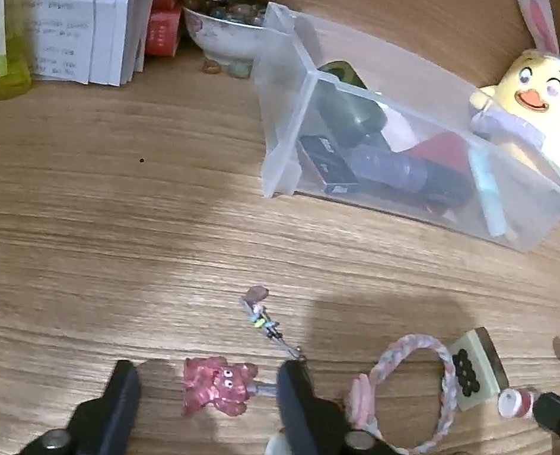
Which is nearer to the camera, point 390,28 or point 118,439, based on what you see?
point 118,439

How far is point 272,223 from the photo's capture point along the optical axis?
0.193m

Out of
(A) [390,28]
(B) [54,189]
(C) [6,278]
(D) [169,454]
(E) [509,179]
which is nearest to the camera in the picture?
(D) [169,454]

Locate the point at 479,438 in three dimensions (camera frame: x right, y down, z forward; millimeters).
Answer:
(107, 98, 141)

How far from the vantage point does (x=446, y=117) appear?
35.1cm

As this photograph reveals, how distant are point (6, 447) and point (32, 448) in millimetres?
49

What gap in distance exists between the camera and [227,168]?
0.214 metres

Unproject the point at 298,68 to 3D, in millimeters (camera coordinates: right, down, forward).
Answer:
(12, -79, 170)

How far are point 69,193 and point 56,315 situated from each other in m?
0.073

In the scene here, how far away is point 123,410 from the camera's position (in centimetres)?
8.0

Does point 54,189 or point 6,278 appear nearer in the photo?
point 6,278

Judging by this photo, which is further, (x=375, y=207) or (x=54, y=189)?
(x=375, y=207)

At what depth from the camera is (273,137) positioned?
21.2cm

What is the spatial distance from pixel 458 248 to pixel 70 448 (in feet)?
0.828

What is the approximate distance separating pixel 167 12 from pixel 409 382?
31.0 cm

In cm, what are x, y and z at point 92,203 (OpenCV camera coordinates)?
(-9.2, -1.4, 16.5)

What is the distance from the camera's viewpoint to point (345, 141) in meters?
0.186

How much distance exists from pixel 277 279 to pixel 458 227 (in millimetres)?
159

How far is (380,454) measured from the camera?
6.9cm

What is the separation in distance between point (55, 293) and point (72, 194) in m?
0.061

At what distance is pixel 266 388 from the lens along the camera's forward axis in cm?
12.9

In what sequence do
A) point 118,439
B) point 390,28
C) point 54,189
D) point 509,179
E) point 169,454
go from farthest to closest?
point 390,28, point 509,179, point 54,189, point 169,454, point 118,439

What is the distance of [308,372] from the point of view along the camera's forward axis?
14.0 centimetres
